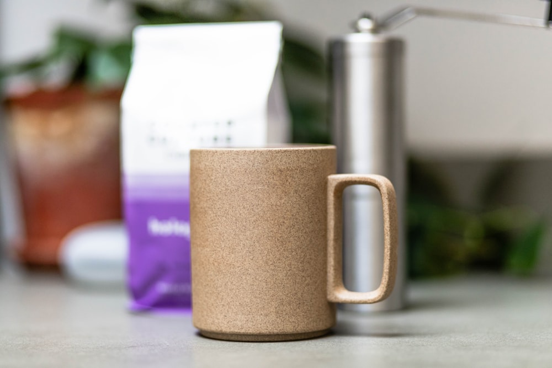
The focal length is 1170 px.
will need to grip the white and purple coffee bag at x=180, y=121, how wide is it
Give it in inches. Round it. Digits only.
4

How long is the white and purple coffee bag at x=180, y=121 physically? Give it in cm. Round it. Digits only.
20

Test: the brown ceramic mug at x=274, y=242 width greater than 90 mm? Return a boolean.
True

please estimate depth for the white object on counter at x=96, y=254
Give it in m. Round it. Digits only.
0.88

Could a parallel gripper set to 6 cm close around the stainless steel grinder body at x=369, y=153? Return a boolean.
True

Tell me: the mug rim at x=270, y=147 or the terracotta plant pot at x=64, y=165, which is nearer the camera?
mug rim

